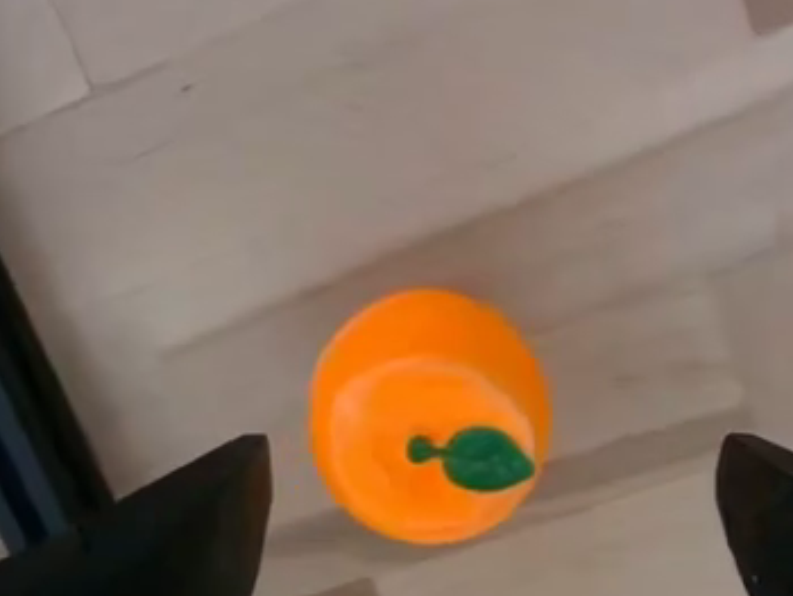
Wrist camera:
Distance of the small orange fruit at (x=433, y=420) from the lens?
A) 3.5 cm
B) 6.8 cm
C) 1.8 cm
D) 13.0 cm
D
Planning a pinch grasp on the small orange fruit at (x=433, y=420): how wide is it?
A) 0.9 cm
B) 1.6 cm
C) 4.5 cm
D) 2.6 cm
C
